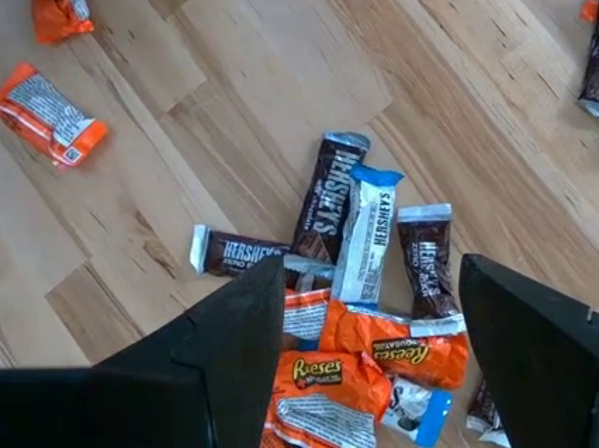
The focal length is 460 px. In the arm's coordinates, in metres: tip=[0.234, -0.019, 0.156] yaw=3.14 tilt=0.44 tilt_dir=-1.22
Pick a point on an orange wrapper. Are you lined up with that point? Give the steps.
Orange wrapper: pixel (429, 358)
Spot straight below the gripper: (398, 243)
Offset right in the picture ≈ 0.017 m
Offset up in the picture ≈ -0.065 m
Picture right, in the arm's axes = (cos(yaw), sin(yaw)) = (cos(3.14), sin(3.14)) = (-1.000, 0.002)
Picture up, in the arm's axes = (-sin(yaw), cos(yaw)) = (-0.002, -1.000)
Move = offset right × picture right + offset up × picture up = 0.017 × (-1.000, 0.002) + (-0.065) × (-0.002, -1.000) = (-0.017, 0.065) m
Goal = tip + move = (0.234, -0.019) + (-0.017, 0.065) = (0.217, 0.046) m
Distance to move = √((-0.017)² + 0.065²) = 0.067 m
Lined up (within 0.02 m)? 0.067 ≥ 0.02, so no
